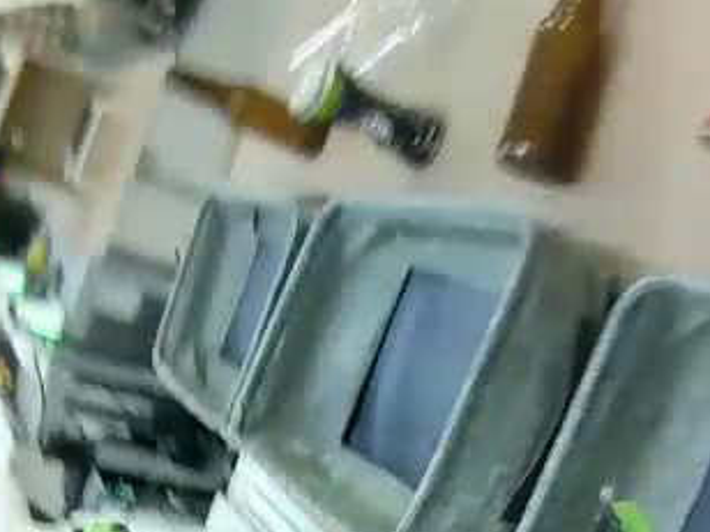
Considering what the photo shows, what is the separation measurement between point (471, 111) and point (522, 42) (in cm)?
7.7

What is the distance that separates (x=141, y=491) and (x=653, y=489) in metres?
2.301

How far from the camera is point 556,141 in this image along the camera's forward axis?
0.580 meters

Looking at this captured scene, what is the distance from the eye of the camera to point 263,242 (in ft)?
3.236

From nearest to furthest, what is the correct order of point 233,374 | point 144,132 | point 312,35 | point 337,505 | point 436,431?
1. point 337,505
2. point 436,431
3. point 233,374
4. point 312,35
5. point 144,132

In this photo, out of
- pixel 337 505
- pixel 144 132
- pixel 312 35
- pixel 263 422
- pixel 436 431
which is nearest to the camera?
pixel 337 505

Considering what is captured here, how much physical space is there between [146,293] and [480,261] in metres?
2.506

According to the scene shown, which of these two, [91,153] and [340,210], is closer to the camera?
[340,210]

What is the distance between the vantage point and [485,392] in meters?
0.458

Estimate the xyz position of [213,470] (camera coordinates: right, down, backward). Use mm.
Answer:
(-450, 648, -2580)

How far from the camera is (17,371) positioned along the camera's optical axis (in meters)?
2.541

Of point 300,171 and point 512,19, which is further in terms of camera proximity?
point 300,171

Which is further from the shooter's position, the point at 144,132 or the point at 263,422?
the point at 144,132

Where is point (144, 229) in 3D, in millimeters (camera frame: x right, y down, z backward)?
(-797, -144, -3108)

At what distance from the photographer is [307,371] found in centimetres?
71.8

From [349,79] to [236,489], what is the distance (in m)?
0.686

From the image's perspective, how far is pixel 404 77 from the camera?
33.47 inches

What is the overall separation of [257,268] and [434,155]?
306mm

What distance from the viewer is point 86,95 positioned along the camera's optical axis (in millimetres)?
2480

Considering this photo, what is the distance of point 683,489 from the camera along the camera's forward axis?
42.9 centimetres

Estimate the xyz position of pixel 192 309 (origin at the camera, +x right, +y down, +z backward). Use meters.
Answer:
(-0.197, 0.052, -1.002)

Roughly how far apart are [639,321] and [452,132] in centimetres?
37.0

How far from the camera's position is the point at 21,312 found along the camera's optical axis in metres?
2.362
